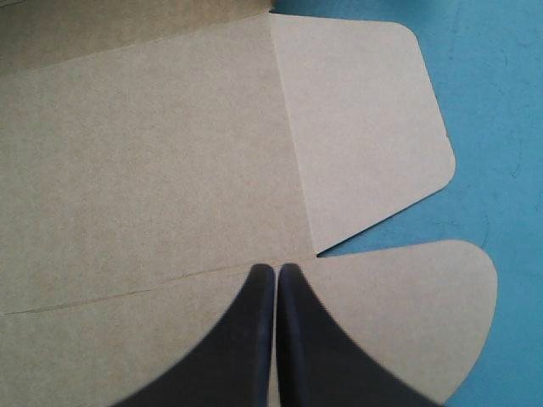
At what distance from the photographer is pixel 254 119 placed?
28.5 cm

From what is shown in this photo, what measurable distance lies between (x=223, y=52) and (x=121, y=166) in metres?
0.11

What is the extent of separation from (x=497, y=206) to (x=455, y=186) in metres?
0.03

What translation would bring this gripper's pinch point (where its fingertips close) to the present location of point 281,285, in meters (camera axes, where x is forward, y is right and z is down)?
(-0.019, 0.001, -0.007)

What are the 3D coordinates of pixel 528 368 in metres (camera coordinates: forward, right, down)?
(0.221, 0.135, 0.097)

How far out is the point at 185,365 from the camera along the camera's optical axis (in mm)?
70

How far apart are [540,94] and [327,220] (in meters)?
0.16

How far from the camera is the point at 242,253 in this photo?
0.25m

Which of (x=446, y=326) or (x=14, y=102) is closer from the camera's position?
(x=446, y=326)

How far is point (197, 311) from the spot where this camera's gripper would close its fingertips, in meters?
0.14

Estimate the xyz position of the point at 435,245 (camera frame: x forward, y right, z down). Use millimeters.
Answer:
(249, 97, 36)

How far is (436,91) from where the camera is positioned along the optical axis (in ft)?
0.93

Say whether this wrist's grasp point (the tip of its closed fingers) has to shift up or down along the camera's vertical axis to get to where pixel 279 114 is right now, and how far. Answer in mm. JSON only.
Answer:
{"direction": "up", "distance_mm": 80}

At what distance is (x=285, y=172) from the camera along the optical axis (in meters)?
0.27

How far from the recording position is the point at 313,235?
0.835 ft

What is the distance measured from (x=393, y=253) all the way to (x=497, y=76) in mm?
142

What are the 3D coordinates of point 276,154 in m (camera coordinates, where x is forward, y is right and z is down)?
(0.274, 0.004, -0.019)

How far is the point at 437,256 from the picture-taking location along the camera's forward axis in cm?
24.6

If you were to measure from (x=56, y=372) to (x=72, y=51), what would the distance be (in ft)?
0.74

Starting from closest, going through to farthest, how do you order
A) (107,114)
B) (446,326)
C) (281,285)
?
(281,285) < (446,326) < (107,114)

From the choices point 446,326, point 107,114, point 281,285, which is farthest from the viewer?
point 107,114

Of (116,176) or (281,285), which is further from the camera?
(116,176)

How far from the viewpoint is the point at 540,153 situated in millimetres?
260

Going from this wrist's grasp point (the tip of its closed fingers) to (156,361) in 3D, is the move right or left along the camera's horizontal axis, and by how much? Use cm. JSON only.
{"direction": "left", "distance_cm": 6.6}

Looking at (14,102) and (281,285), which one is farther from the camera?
(14,102)

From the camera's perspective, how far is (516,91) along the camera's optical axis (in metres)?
0.28
